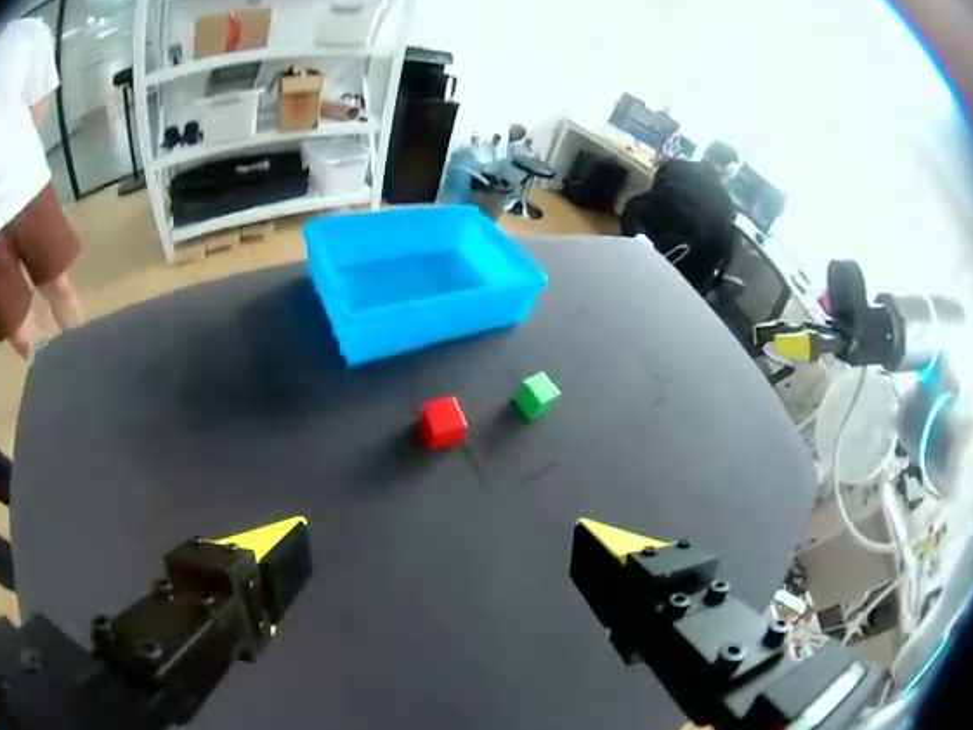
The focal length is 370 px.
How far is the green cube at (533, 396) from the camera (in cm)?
36.2
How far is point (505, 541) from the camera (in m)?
0.275
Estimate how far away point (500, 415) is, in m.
0.345
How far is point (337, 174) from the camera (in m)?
1.500
